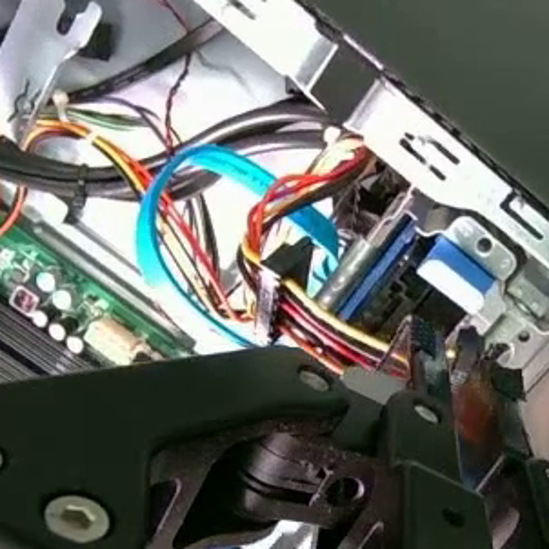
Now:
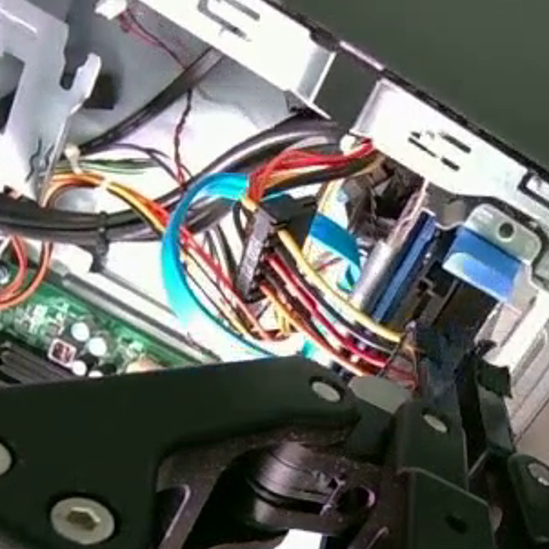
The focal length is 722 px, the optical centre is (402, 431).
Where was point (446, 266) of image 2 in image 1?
[420, 271]
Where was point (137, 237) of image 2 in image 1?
[116, 195]
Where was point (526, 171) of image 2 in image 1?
[510, 191]
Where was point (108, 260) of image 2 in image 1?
[83, 214]
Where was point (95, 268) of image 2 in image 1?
[69, 219]
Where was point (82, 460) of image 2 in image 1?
on the gripper
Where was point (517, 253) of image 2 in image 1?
[491, 269]
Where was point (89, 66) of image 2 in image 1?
[89, 14]
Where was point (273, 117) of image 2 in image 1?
[270, 94]
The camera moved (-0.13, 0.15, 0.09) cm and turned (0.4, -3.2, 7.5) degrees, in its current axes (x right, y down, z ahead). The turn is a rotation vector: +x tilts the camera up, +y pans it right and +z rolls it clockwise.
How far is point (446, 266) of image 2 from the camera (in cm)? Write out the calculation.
Same point in image 1: (420, 271)
Lens distortion: small
Corrected for the turn = (420, 271) rotated by (-0.4, 3.2, -7.5) degrees = (440, 272)
Disparity in x = 440 − 446 = -6 px, too small to triangulate
Estimated depth ≈ 16.4 cm
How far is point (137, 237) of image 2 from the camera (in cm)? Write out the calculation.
Same point in image 1: (116, 195)
Lens distortion: small
Corrected for the turn = (116, 195) rotated by (-0.4, 3.2, -7.5) degrees = (135, 241)
Disparity in y = 241 − 237 = 4 px, too small to triangulate
Estimated depth ≈ 27.5 cm
